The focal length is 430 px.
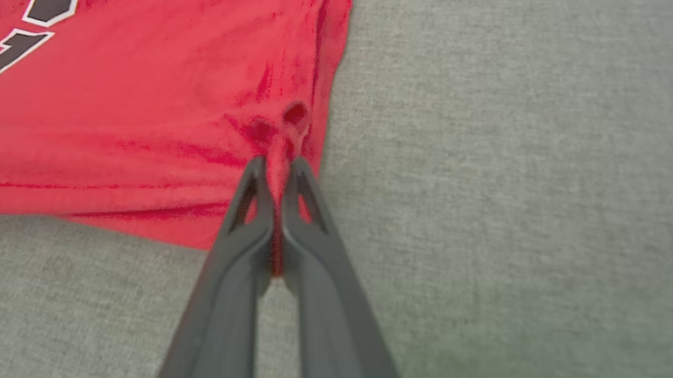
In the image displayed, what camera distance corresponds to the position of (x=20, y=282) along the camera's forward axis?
13.0cm

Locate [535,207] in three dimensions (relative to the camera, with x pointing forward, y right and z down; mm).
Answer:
(141, 61, 5)

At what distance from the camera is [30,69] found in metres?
0.18

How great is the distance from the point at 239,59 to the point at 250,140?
5.0 centimetres

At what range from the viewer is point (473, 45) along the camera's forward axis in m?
0.18

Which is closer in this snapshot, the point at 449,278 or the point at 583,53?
the point at 449,278

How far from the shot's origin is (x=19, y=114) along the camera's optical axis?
16.4cm

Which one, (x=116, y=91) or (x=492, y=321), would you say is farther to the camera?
(x=116, y=91)

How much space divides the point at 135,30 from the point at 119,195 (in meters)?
0.09

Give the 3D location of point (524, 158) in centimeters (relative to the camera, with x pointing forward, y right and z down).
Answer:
(15.0, 6.2, -1.1)

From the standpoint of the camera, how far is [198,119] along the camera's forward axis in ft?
0.51

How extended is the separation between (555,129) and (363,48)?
3.04 inches

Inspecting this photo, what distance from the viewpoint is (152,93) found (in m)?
0.17

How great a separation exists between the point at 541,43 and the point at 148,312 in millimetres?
176

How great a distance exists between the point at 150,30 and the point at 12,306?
129 millimetres

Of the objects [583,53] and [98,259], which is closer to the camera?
[98,259]

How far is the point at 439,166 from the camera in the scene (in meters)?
0.15

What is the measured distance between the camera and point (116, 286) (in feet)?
0.42

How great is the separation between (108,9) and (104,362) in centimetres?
16.8

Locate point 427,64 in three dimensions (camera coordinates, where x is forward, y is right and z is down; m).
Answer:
(0.172, 0.036, -0.050)

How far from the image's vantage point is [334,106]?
0.529 ft
